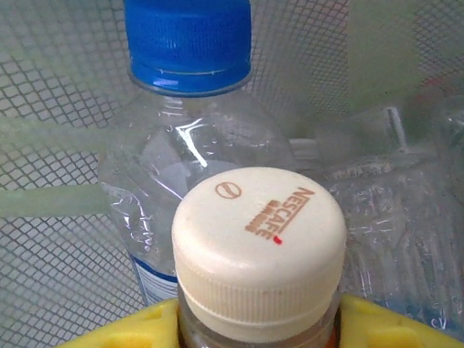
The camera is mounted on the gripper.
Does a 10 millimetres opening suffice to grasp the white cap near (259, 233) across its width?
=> No.
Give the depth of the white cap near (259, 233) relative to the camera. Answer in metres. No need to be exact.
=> 0.07 metres.
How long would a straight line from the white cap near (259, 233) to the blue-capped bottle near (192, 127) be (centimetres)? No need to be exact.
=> 4 centimetres.
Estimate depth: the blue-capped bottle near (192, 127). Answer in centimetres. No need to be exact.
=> 10 centimetres.
